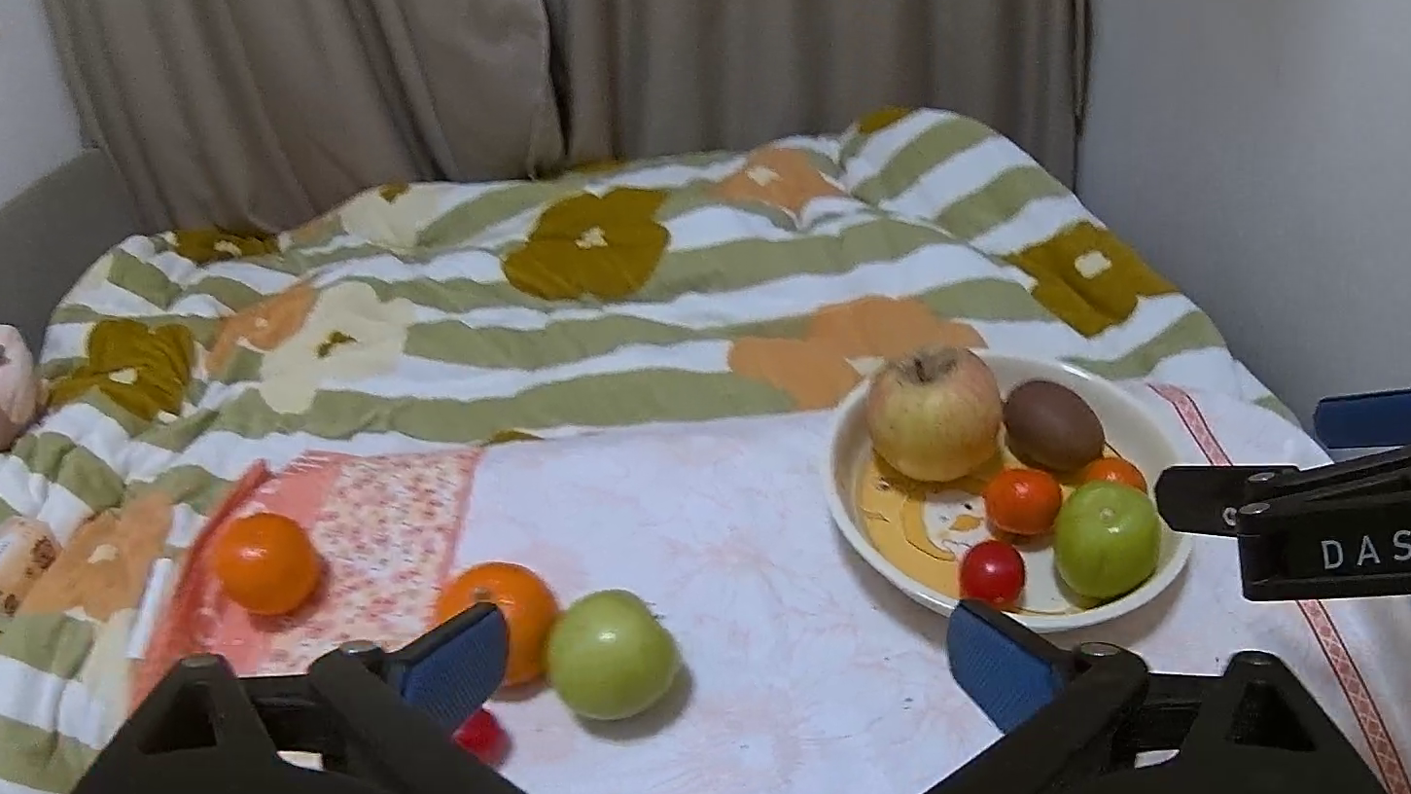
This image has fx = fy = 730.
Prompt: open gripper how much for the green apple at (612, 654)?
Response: Approx. 5.2 cm.

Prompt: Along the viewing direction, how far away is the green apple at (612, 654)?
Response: Approx. 27.7 cm.

